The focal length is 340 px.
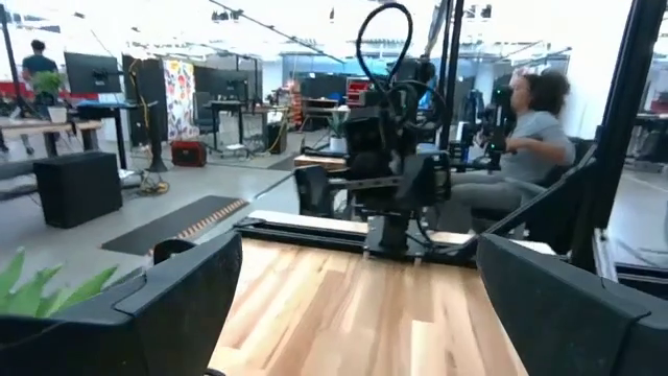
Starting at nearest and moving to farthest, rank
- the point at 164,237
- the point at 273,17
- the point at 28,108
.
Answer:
1. the point at 164,237
2. the point at 28,108
3. the point at 273,17

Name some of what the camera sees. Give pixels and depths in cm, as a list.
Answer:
- seated person [518, 146]: 166.4 cm

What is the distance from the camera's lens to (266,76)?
543.3 cm

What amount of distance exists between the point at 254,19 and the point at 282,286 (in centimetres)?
545.2

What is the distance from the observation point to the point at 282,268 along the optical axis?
2.180ft

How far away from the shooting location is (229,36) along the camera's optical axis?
528.2 centimetres

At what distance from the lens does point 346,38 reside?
5.068 m

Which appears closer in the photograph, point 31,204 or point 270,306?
point 270,306

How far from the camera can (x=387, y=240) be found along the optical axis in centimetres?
72.4

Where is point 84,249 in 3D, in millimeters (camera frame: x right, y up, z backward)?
(-1843, -426, -2446)

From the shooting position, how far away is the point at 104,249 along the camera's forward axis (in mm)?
2456

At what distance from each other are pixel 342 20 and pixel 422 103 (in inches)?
201.09

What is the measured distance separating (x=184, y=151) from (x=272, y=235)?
458.4cm

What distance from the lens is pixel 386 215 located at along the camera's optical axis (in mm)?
716

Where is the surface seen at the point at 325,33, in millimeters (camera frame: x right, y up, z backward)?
(-167, 2370, -5096)

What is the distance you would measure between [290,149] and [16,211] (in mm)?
3617

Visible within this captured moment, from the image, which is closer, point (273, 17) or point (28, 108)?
point (28, 108)

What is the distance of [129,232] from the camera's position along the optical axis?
2.746 m
